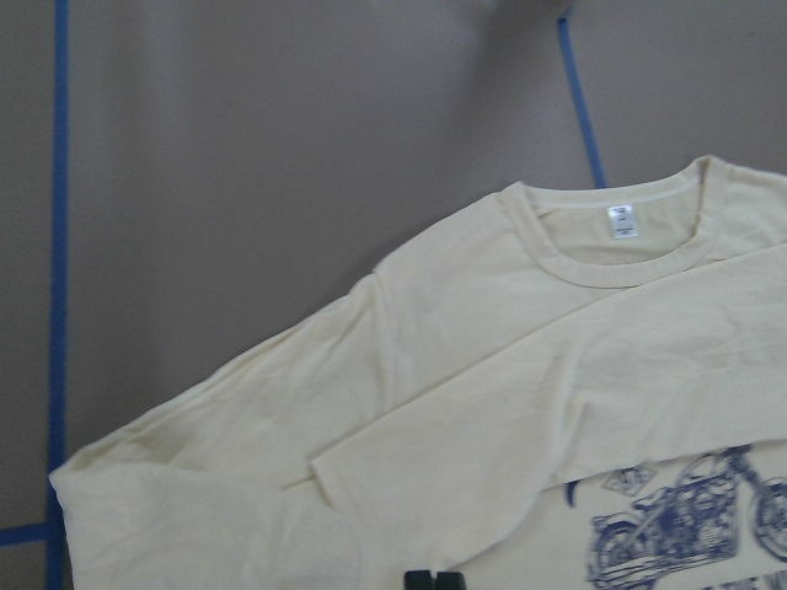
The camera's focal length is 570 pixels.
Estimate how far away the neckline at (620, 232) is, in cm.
46.2
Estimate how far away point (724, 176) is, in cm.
46.8
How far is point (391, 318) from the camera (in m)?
0.400
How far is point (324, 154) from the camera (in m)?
0.428
